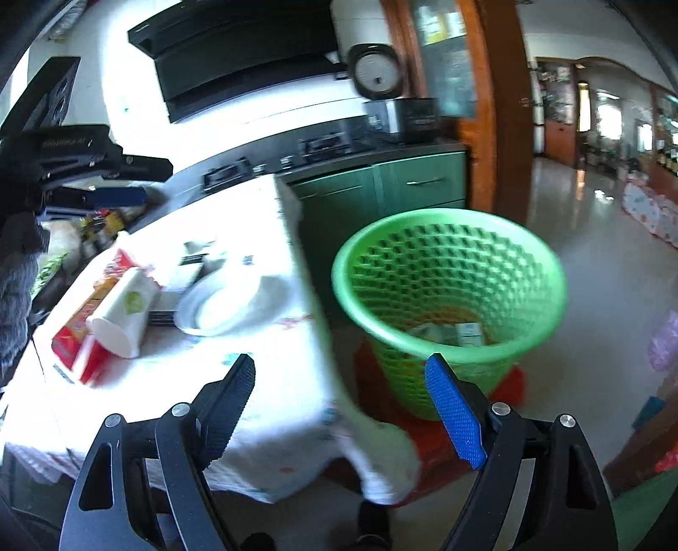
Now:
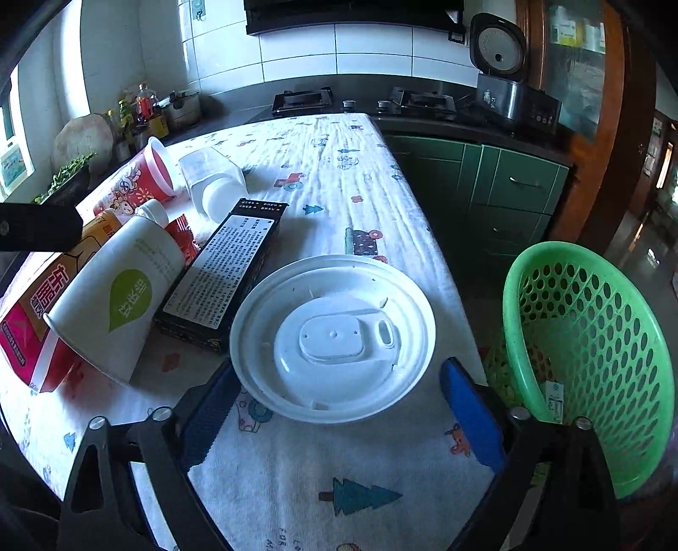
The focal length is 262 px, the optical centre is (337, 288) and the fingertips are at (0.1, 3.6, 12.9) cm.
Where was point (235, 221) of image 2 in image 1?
[182, 268]
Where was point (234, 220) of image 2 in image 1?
[181, 267]
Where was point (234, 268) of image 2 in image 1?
[183, 287]
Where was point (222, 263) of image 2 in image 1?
[177, 286]
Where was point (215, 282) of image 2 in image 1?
[175, 294]
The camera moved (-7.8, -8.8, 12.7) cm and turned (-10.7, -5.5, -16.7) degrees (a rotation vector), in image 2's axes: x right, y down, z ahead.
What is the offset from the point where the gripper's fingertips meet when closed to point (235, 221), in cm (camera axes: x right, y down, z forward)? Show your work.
Match in image 1: (182, 268)
Lens distortion: too large to triangulate
Depth ≈ 17.6 cm
Right of the camera ≈ -7.4 cm
Down from the camera ≈ -4.9 cm
From the fingertips = (right, down, depth) - fingertips = (-7.4, -4.9, 17.6) - (0.1, 3.6, 12.9) = (-7.5, -8.5, 4.7) cm
Is that point where the fingertips would close? no
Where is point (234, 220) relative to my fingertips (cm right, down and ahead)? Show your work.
Match in image 1: (181, 267)
Lens distortion: too large to triangulate
Depth ≈ 17.7 cm
Right of the camera ≈ -7.6 cm
Down from the camera ≈ -5.0 cm
From the fingertips = (right, down, depth) - fingertips = (-7.6, -5.0, 17.7) - (0.1, 3.6, 12.9) = (-7.7, -8.6, 4.8) cm
Is that point where the fingertips would close? no
